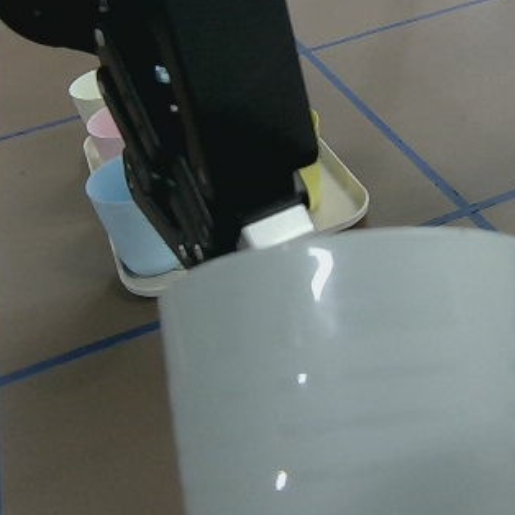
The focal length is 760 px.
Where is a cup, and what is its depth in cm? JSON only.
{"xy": [140, 248], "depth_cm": 60.7}
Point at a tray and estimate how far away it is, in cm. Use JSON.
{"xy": [341, 209], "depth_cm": 67.1}
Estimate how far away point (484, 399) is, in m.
0.167
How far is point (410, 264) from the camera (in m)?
0.168
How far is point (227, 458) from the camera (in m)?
0.171
